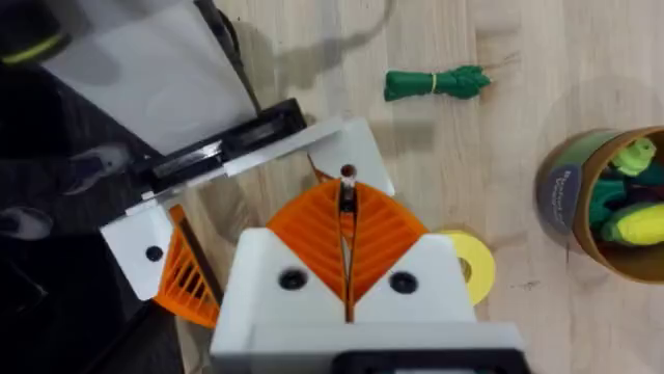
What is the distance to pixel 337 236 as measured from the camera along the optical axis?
16.6 cm

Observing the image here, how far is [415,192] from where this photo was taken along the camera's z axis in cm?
41.4

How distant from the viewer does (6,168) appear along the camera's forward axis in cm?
118.1

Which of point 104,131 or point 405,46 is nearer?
point 405,46

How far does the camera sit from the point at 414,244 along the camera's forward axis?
0.159 metres

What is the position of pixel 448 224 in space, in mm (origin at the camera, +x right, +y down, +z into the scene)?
(124, 48, 419)

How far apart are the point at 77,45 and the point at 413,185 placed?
13.15 inches

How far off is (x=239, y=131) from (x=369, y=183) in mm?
84

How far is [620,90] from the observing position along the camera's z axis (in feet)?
1.322

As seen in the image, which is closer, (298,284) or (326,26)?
(298,284)

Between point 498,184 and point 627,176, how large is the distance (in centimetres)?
11.4

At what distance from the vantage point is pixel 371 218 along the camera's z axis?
17.2 centimetres

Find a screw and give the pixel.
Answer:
[347, 189]

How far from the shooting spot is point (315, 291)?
13.3 centimetres

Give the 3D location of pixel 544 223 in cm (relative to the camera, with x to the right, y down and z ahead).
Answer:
(23.1, 4.7, 42.1)

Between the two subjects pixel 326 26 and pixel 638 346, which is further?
pixel 638 346

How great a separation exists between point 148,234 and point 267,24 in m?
0.252

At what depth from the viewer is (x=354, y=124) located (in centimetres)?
22.9
